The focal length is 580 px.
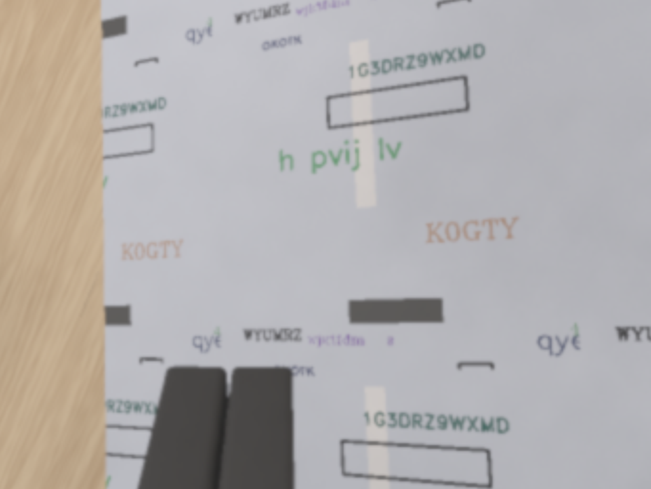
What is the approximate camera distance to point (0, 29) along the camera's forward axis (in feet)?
0.710

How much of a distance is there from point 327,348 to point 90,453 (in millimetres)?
94

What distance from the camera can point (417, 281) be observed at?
167 mm

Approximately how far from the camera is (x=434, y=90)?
0.555ft

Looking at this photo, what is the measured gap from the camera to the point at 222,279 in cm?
18.4

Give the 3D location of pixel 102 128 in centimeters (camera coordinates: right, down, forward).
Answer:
(-8.0, -4.1, 20.0)

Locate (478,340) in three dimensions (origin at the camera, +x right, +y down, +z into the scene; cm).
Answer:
(4.1, 2.6, 16.2)

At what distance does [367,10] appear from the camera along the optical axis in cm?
17.6

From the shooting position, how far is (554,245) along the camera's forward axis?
0.158 metres

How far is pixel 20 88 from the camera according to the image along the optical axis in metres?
0.212

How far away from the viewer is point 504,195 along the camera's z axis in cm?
16.2

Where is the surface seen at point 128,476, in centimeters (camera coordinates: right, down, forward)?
(-6.6, 7.8, 18.9)

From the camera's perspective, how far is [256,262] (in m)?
0.181
